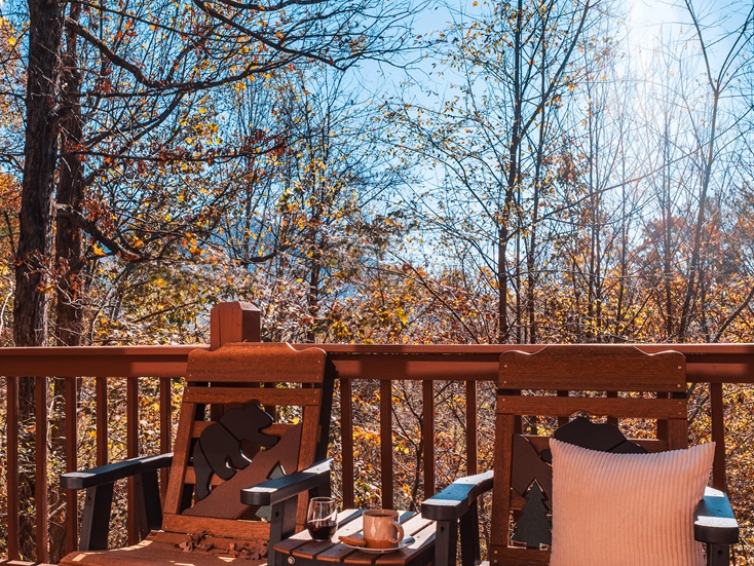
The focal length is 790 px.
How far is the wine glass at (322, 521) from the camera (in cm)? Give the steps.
Edges: (322, 496), (322, 541)
Physical size ≈ 12.9 cm
Apparent size = 541 − 496 = 45 px
Distance = focal length × physical size / apparent size = 790 × 12.9 / 45 = 226.5 cm
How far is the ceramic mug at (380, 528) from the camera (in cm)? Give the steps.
Edges: (362, 530), (403, 530)
Physical size ≈ 11.4 cm
Apparent size = 403 − 362 = 41 px
Distance = focal length × physical size / apparent size = 790 × 11.4 / 41 = 219.7 cm
